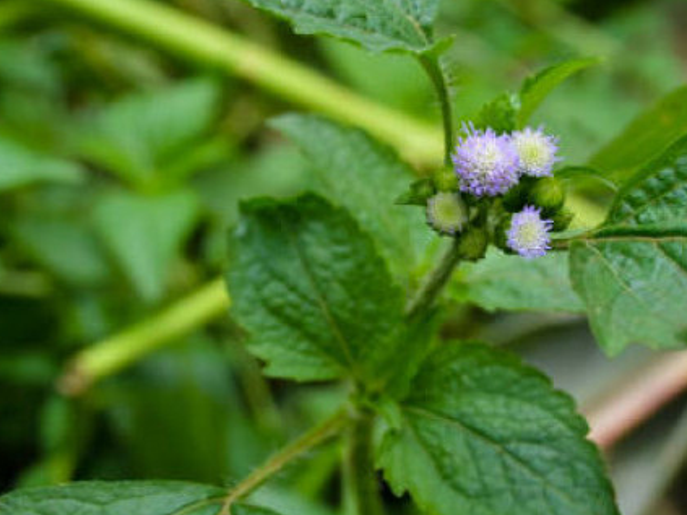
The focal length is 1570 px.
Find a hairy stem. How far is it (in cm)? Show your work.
Location: (289, 454)
Edges: (228, 499), (348, 413)
Span in the image = sqrt((348 - 228)^2 + (499 - 413)^2) = 148 px
Actual span ≈ 1.3 cm
Depth = focal length * actual span / span in the image = 1570 * 1.3 / 148 = 13.8 cm
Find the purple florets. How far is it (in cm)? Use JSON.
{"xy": [486, 163], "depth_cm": 12.4}
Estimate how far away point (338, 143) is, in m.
0.152
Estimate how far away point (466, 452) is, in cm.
13.2
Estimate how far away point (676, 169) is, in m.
0.125
